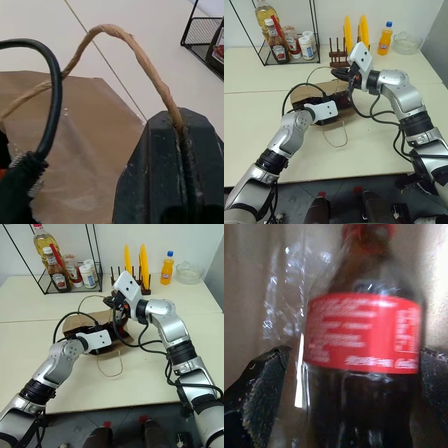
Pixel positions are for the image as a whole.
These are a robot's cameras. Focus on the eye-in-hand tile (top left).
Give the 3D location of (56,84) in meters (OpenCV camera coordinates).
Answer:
(-0.025, -0.013, 0.133)

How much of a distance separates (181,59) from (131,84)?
15.3cm

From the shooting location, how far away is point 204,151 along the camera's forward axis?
0.223 ft

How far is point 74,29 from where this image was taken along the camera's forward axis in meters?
0.541

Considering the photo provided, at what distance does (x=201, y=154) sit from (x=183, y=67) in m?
0.472

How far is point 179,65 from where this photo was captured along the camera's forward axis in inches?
20.37

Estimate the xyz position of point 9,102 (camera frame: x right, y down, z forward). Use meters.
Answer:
(-0.060, -0.006, 0.175)

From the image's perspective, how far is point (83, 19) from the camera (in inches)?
22.86

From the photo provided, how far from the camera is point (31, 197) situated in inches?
5.34

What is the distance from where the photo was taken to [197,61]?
542 mm

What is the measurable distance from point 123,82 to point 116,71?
28mm

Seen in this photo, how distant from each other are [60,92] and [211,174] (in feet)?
0.286

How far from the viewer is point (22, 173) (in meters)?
0.128

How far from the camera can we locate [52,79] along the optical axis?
134 mm

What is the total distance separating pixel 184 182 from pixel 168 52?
0.511m

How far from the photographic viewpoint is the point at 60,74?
0.135m

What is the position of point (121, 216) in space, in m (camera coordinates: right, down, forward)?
(0.002, 0.022, 0.060)
